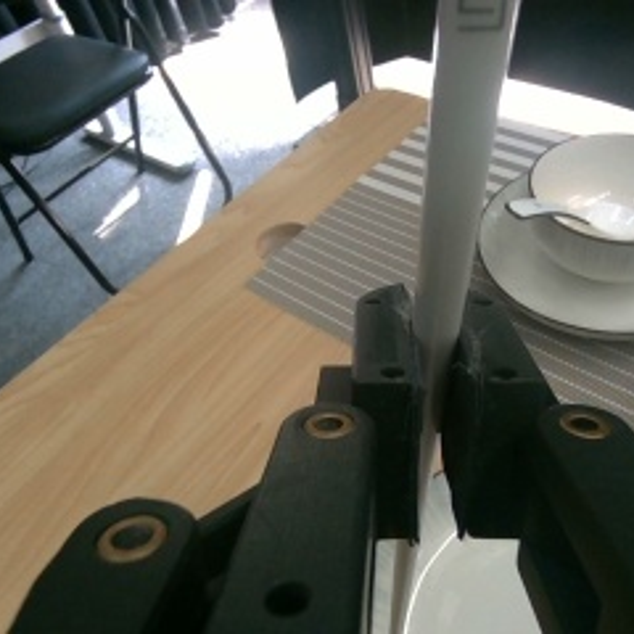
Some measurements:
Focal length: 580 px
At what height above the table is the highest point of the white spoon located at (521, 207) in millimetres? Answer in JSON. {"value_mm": 91}
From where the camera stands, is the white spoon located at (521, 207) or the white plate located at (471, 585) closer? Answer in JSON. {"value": "white plate"}
